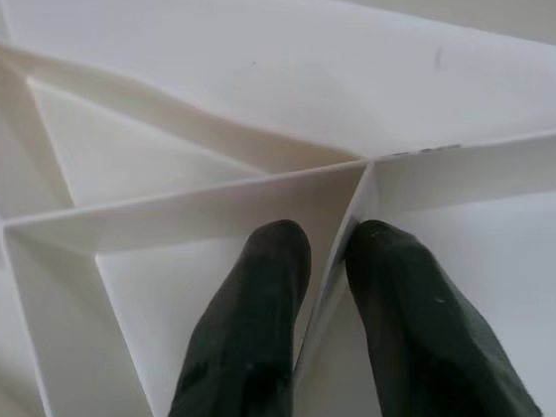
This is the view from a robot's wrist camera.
between the spot at pixel (276, 284) and the spot at pixel (440, 36) which is further from camera
[A] the spot at pixel (276, 284) [B] the spot at pixel (440, 36)
Answer: B
between the spot at pixel (420, 262) and the spot at pixel (351, 241) which is further from camera
[A] the spot at pixel (420, 262) [B] the spot at pixel (351, 241)
Answer: B
between the spot at pixel (455, 289) and the spot at pixel (521, 261) which is further from camera
[A] the spot at pixel (455, 289) [B] the spot at pixel (521, 261)
Answer: B
Give the depth of the spot at pixel (336, 256) relative to the camera.
[A] 0.022 m [B] 0.011 m [C] 0.092 m [D] 0.045 m
Answer: C
